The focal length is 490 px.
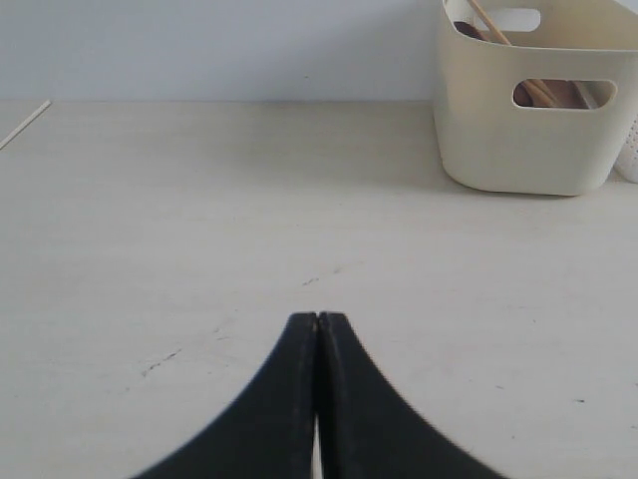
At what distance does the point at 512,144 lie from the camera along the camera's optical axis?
1.453 ft

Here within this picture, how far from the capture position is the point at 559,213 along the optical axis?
45.9 centimetres

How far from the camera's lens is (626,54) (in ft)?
1.24

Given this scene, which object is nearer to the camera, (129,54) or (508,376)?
(508,376)

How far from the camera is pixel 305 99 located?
658 mm

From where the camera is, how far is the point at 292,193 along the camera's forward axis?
0.49m

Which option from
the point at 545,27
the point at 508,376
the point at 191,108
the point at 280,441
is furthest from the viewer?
the point at 191,108

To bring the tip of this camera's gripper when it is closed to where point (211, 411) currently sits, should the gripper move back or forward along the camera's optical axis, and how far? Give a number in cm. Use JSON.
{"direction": "forward", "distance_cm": 17.7}

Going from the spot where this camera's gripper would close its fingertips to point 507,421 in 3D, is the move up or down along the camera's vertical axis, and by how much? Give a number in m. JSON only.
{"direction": "down", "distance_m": 0.087}

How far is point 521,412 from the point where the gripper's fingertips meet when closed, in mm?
228

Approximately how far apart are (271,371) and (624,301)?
0.37 m

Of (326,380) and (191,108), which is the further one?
(191,108)

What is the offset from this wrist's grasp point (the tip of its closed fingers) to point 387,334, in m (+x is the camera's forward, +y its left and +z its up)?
(0.223, -0.048, -0.050)

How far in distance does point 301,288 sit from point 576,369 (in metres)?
0.19

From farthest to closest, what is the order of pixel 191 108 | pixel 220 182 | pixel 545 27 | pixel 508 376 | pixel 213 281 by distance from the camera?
1. pixel 191 108
2. pixel 545 27
3. pixel 220 182
4. pixel 213 281
5. pixel 508 376

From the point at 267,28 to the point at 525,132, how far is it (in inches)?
13.20

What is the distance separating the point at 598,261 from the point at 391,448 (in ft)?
1.32

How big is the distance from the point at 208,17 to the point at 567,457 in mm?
559

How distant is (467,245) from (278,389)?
0.36 m

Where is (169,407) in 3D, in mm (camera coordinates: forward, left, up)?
(300, 89, -115)

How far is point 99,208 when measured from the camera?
1.553 feet

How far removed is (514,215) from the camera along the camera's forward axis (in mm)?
456

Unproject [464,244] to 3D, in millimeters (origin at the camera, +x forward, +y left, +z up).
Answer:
(421, -127, -24)

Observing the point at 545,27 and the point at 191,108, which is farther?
the point at 191,108

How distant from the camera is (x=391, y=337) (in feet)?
1.11

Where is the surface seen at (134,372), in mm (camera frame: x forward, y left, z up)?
(320, 118, -100)

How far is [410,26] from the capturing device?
60.5 centimetres
